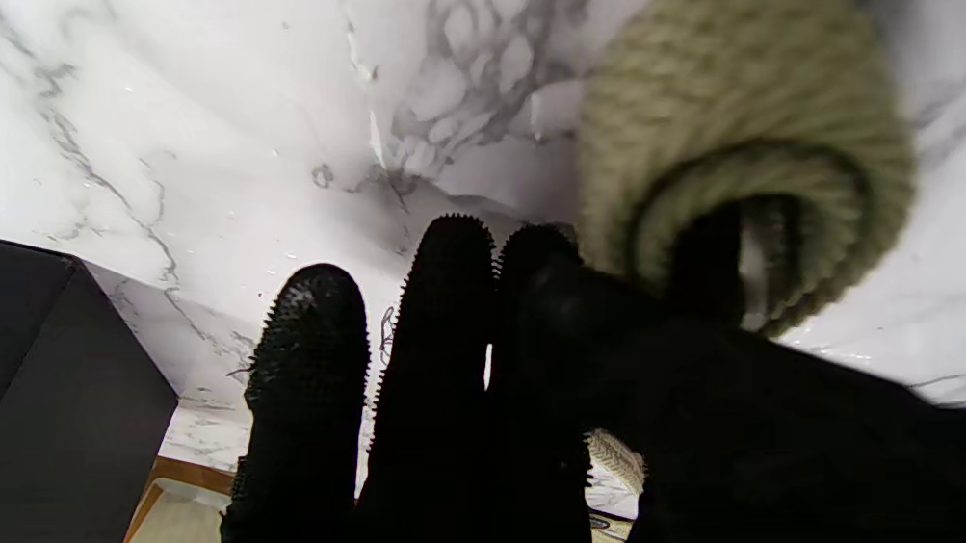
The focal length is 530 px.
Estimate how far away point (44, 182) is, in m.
0.127
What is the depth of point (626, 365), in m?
0.069
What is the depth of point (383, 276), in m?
0.152
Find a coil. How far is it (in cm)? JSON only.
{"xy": [747, 142], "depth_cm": 8.1}
